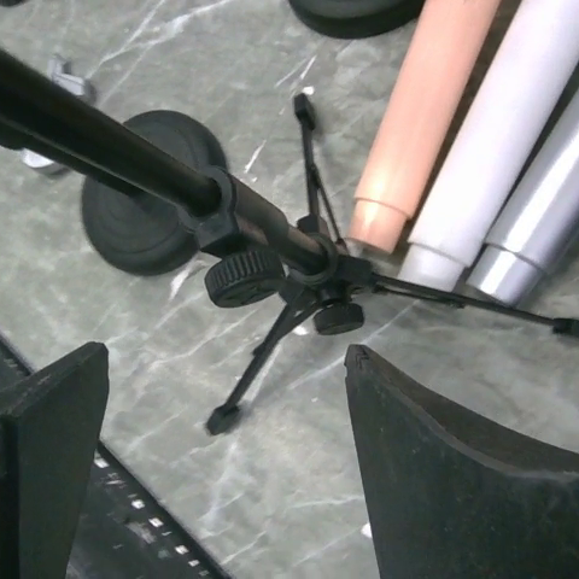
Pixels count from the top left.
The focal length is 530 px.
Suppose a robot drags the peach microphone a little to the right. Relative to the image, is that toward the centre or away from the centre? away from the centre
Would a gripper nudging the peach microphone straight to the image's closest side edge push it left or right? right
